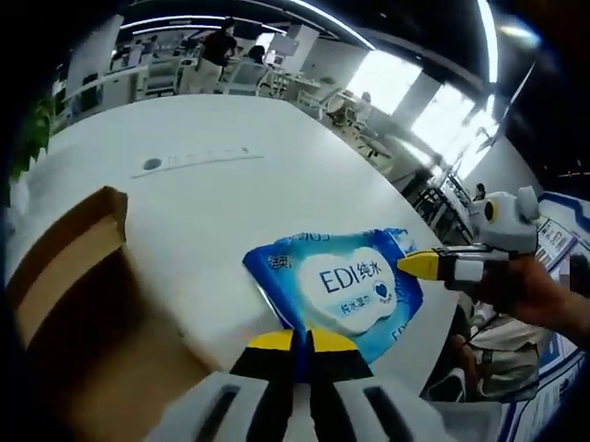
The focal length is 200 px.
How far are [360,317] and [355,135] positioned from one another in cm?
373.7

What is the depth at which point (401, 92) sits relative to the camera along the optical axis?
8.888ft

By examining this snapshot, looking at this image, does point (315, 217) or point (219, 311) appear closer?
point (219, 311)

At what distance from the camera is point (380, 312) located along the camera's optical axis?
146 mm

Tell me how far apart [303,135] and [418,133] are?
3.628 m

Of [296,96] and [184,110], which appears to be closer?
[184,110]

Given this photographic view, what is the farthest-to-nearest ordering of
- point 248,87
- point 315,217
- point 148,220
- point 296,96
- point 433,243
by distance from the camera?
point 296,96, point 248,87, point 433,243, point 315,217, point 148,220

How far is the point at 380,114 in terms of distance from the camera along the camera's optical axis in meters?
2.379

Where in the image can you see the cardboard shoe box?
(69,276)

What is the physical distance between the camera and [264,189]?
1.111 feet

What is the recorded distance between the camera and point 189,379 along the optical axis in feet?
0.416

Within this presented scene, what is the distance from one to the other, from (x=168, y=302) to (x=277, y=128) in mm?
576

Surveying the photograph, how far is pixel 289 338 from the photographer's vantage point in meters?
0.092

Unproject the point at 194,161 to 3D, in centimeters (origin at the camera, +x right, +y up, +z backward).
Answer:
(-21.2, 15.3, -31.4)

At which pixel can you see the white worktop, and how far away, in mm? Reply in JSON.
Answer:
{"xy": [212, 198], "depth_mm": 280}

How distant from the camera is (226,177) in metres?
0.320

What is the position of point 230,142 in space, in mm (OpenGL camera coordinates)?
(-174, 234, -399)

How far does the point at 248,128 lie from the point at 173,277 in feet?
1.536

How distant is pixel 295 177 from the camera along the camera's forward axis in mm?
401
